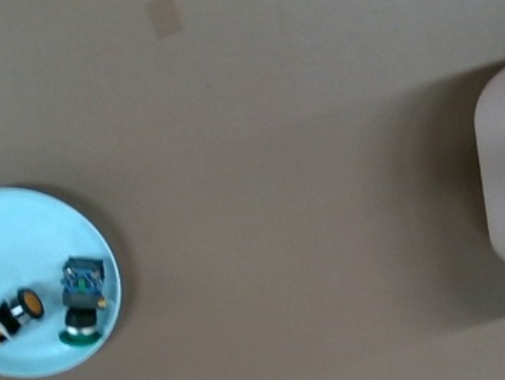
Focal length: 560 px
### Give me the range from the camera to the switch near (9, 320). [m] Just the number.
0.489

### The surface at (270, 46) vs the surface at (428, 349), which is nearer the lens?
surface at (270, 46)

### From the camera, how far is the surface at (143, 76)? [m] Just the number.
0.481

### From this vantage point, how far off is the surface at (114, 175)? [m] Just the number.
0.497

### From where this photo was taken, how far away is the surface at (320, 359)? [m] Just the number.
0.559

